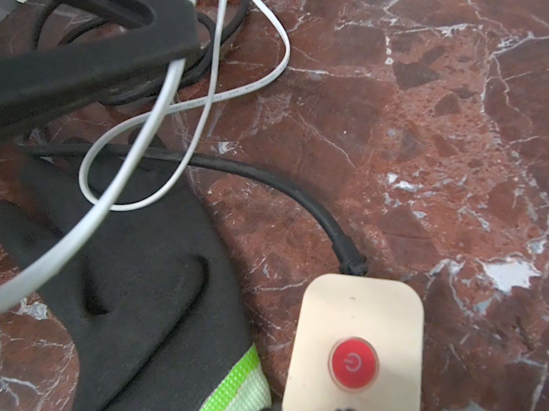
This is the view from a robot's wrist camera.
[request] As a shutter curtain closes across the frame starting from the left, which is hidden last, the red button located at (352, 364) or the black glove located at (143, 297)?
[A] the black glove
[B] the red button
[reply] B
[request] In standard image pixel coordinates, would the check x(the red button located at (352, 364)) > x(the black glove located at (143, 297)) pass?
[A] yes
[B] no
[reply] A
